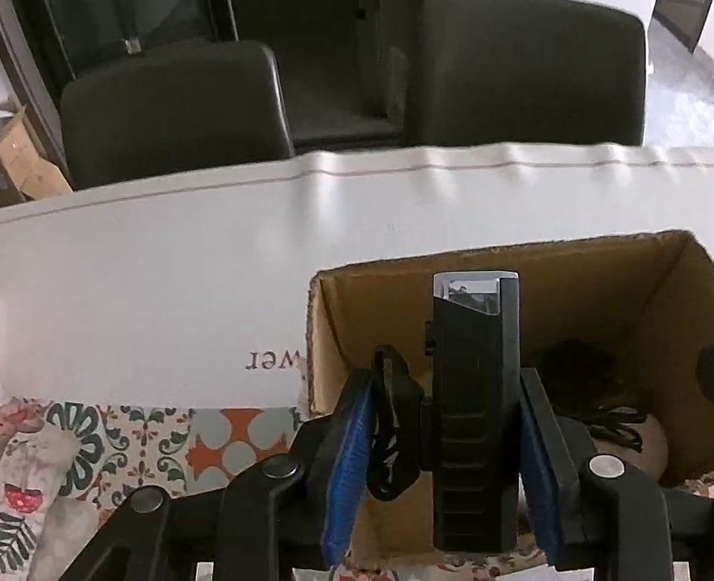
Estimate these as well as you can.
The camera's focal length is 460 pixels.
Please identify which of the spot at 525,439 and the spot at 435,13 is nearest the camera.

The spot at 525,439.

Please identify which of the spot at 466,440 and the spot at 476,40 is nearest the camera.

The spot at 466,440.

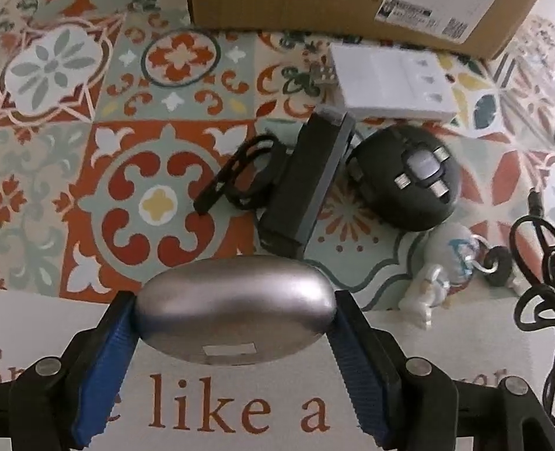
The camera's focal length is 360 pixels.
Please identify which of the spot at 205,54 and the spot at 323,429 is nearest the camera.

The spot at 323,429.

Please identify which of the spot at 370,377 and the spot at 187,86 is nearest the camera.

The spot at 370,377.

